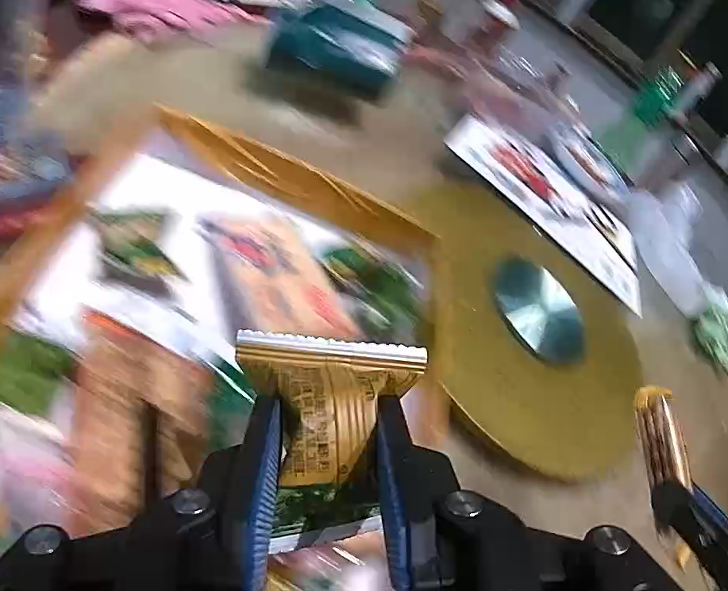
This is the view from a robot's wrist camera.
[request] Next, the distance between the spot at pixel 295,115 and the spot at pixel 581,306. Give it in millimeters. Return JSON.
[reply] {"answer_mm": 365}
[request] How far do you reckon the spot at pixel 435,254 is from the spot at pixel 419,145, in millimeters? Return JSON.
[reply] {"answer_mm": 267}
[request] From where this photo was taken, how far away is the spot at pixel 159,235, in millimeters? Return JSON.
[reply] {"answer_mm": 254}
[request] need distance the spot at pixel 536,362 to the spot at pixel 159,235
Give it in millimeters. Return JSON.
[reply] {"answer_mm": 314}
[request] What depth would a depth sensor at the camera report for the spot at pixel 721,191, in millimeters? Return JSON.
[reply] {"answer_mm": 1414}
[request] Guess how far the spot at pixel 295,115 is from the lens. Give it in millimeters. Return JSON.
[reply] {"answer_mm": 487}
